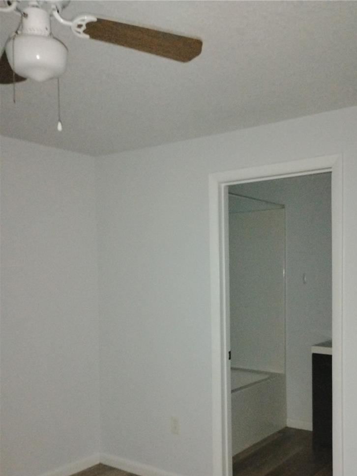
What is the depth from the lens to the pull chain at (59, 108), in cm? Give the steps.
Edge pixels: (59, 78), (59, 132)
Physical size across the view ≈ 16.0 cm
Size in the image = 132 - 78 = 54 px
Focal length ≈ 480 px
Distance from the camera = focal length * physical size / size in the image = 480 * 16.0 / 54 = 142.2 cm
